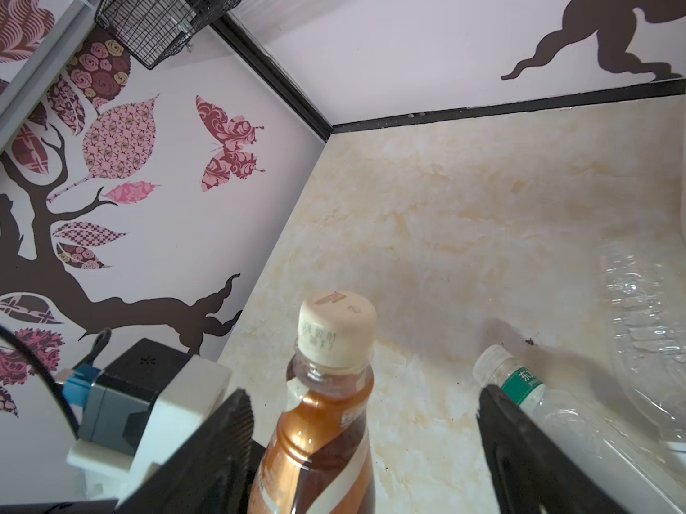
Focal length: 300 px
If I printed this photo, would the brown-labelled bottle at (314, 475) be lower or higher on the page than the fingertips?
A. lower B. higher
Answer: A. lower
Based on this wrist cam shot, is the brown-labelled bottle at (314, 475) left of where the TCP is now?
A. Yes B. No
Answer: A. Yes
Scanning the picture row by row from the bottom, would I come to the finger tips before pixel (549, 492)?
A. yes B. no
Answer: B. no
